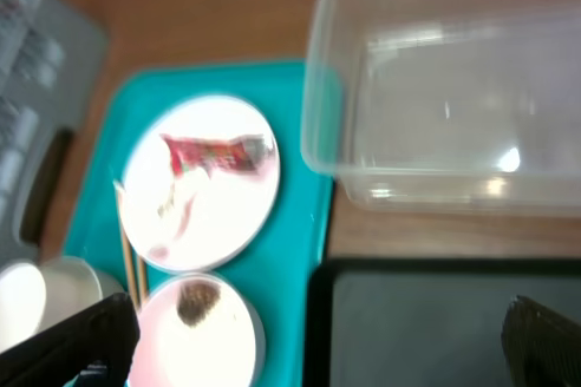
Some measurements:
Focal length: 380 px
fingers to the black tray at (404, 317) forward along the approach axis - 15.9 cm
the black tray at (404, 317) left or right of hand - Right
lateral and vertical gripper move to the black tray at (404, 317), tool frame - Right: 6.8 cm, down: 16.0 cm
